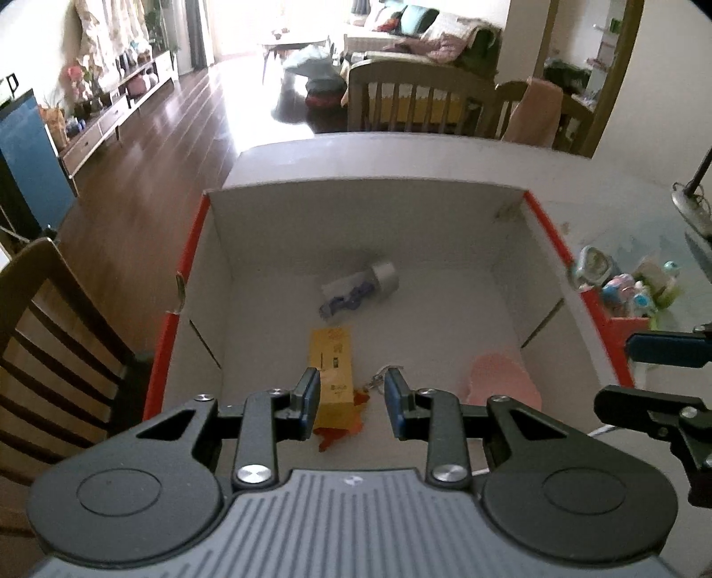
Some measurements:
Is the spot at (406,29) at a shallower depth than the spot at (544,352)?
nope
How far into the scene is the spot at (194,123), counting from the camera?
89 inches
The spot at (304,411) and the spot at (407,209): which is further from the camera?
the spot at (407,209)
